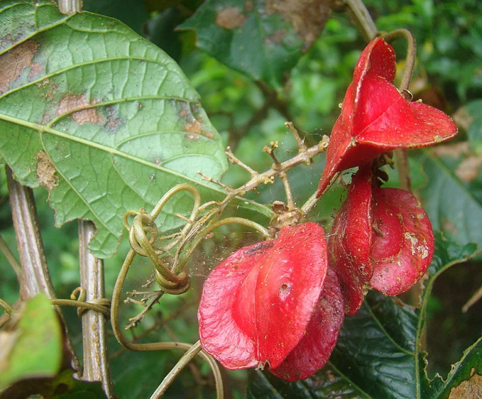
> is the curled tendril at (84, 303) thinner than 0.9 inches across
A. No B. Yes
B
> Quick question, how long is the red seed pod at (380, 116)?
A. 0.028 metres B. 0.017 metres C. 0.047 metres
C
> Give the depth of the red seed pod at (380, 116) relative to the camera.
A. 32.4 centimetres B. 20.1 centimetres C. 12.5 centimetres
B
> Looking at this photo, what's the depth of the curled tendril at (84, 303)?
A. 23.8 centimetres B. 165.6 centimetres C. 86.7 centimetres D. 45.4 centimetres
A
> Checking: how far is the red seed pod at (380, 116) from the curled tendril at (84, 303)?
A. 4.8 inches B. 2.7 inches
A
